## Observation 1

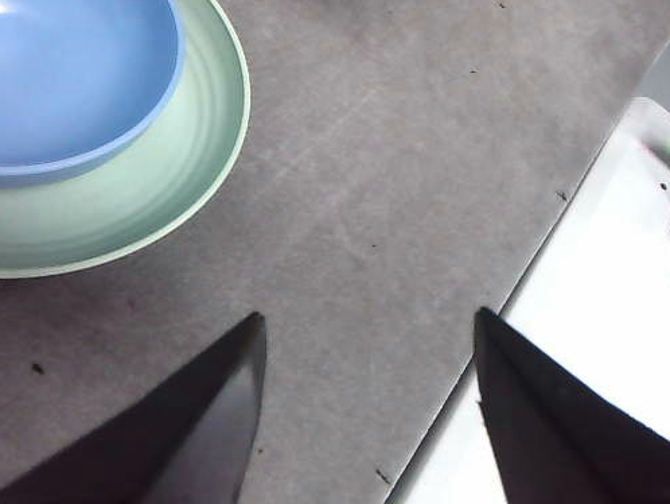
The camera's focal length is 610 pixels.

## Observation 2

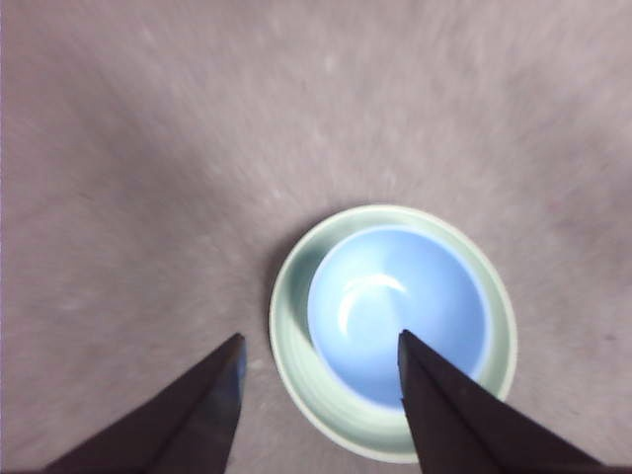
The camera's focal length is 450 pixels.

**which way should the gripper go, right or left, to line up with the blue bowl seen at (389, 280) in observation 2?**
Right

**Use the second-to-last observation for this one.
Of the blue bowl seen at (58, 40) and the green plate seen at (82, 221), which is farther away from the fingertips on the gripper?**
The blue bowl

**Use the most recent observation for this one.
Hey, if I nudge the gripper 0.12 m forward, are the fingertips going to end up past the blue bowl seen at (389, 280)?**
No

